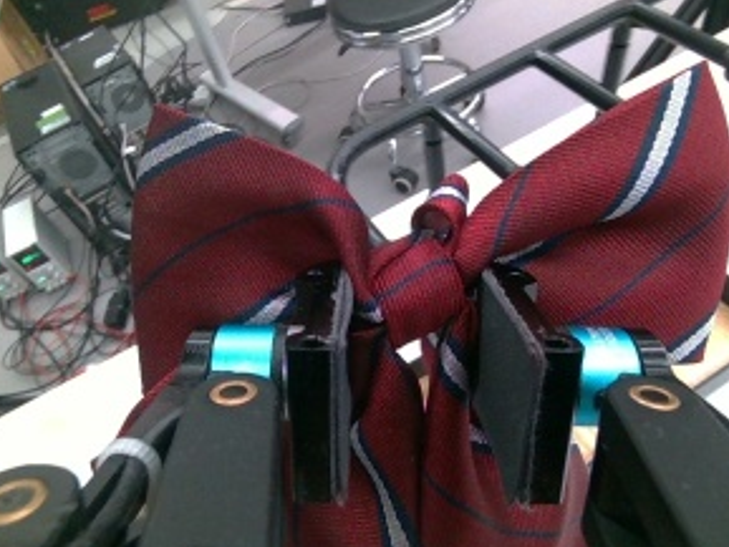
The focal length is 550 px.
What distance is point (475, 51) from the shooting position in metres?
1.726

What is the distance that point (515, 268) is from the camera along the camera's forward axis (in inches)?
3.89

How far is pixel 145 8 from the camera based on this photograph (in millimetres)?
2322

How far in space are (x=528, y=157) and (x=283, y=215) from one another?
40.0cm

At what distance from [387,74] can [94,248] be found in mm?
914

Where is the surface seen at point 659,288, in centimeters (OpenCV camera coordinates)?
(5.2, 0.3, 9.8)

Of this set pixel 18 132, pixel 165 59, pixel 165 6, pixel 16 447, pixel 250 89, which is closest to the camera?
pixel 16 447

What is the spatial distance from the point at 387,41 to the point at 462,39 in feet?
2.597

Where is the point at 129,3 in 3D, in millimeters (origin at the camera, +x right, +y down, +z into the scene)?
(-986, -1134, 2287)

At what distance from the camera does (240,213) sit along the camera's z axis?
0.306 ft

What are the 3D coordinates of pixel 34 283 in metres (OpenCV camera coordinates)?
(-0.844, 0.026, 1.381)

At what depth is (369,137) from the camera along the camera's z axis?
7.36 inches

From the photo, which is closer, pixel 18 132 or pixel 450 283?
pixel 450 283

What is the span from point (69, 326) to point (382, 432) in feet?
4.725

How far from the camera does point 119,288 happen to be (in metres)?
1.352

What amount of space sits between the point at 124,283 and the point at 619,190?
4.677 ft

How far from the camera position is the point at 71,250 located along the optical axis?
1492 mm

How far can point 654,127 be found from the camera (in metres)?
0.092

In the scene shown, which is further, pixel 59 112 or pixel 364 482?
pixel 59 112

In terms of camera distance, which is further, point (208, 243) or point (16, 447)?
point (16, 447)

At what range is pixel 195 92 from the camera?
1843mm

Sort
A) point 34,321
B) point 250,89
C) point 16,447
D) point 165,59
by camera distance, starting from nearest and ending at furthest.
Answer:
1. point 16,447
2. point 34,321
3. point 250,89
4. point 165,59

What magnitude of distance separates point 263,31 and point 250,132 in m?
0.589
